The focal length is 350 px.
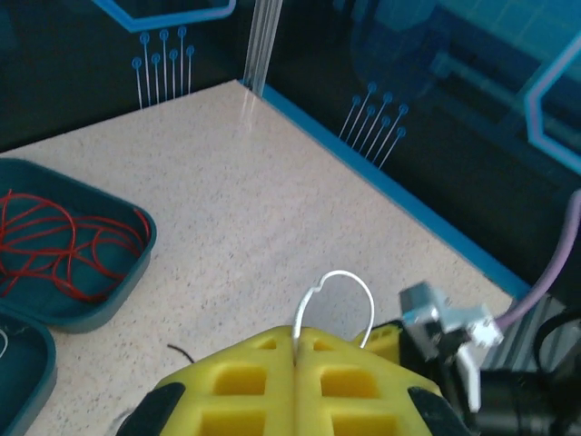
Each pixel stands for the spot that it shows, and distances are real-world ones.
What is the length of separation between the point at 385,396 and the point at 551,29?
1.895ft

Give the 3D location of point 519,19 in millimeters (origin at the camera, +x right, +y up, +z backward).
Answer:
(308, 266, -470)

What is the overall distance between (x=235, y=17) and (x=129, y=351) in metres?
0.625

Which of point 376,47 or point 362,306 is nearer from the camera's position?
point 362,306

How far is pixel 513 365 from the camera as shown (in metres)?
0.514

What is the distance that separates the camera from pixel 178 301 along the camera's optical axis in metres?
0.448

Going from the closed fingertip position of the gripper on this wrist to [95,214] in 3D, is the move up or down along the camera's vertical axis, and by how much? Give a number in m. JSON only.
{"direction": "up", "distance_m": 0.038}

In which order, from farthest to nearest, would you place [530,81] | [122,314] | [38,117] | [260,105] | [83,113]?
[260,105], [83,113], [38,117], [530,81], [122,314]

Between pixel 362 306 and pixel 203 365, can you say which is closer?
pixel 203 365

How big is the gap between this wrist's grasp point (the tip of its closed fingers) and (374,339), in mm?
262

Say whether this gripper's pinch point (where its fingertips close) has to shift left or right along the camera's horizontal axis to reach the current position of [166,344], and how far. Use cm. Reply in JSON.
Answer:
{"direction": "left", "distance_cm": 14.7}

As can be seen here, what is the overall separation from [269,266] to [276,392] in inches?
17.92

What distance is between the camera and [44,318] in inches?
13.23

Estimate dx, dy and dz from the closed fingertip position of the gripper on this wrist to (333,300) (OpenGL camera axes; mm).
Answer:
(60, -84, -413)

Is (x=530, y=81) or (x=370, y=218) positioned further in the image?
(x=370, y=218)

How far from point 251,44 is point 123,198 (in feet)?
1.480

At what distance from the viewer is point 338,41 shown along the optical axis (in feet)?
2.170

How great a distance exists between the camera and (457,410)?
0.244 metres

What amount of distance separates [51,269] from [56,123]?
265 millimetres

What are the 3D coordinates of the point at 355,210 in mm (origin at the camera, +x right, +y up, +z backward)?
(115, 13, -629)

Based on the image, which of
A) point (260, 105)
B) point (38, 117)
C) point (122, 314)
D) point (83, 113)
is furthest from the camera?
point (260, 105)

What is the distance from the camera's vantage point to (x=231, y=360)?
7.2 centimetres

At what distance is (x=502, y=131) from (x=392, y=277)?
285 millimetres

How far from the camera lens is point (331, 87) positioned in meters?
0.719

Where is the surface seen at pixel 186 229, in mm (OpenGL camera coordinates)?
(-152, -17, -517)

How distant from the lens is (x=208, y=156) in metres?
0.621

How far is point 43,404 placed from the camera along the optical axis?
0.334 meters
